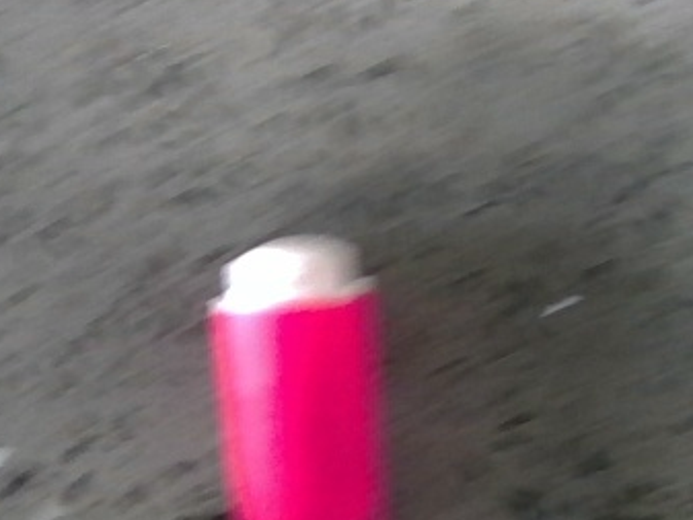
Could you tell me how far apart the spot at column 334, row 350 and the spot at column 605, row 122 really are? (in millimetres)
about 40mm
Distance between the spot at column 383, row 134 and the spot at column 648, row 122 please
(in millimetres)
about 28mm
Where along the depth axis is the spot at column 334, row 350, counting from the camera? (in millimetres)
about 86mm
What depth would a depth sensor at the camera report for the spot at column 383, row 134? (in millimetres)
about 104mm
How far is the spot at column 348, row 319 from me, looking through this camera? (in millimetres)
about 87mm
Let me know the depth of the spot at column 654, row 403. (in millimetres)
about 101mm
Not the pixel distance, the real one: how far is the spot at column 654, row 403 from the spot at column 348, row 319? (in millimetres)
about 37mm
